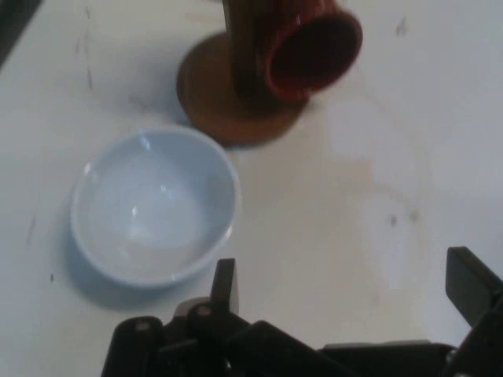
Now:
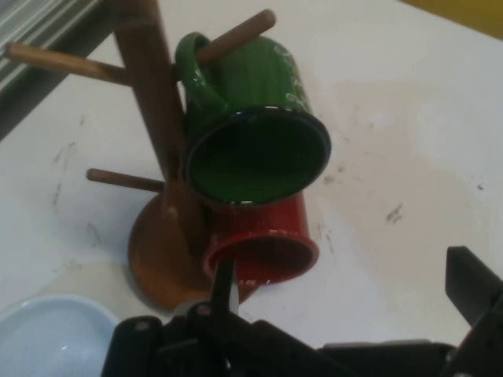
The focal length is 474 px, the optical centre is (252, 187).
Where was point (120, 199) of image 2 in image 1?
[151, 69]
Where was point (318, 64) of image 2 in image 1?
out of view
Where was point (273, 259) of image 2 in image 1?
[316, 68]
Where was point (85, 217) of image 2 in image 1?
[124, 91]
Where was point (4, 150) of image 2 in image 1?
[22, 52]
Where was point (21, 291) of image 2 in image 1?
[89, 161]
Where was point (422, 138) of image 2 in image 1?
out of view
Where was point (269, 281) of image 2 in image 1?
[315, 89]
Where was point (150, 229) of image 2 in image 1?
[192, 79]
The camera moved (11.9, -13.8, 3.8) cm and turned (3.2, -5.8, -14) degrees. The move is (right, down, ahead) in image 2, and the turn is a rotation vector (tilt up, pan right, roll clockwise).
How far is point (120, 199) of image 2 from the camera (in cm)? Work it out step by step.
Match in image 1: (151, 69)
Lens distortion: small
Corrected for the turn = (151, 69) rotated by (-3.2, 5.8, 14) degrees = (228, 83)
Shift in y = 83 - 199 = -116 px
Pixels from centre = 83 - 187 = -104 px
Depth = (focal length * move down - pixels from centre * move ahead) / shift = (474 * (-13.8) - (-104) * 3.8) / (-116) = (-6541.2 - (-395.2)) / (-116) = -6146 / (-116) = 53.0 cm
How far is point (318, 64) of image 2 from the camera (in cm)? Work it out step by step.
Match in image 1: out of view, so can't triangulate
Estimated depth: about 62.7 cm
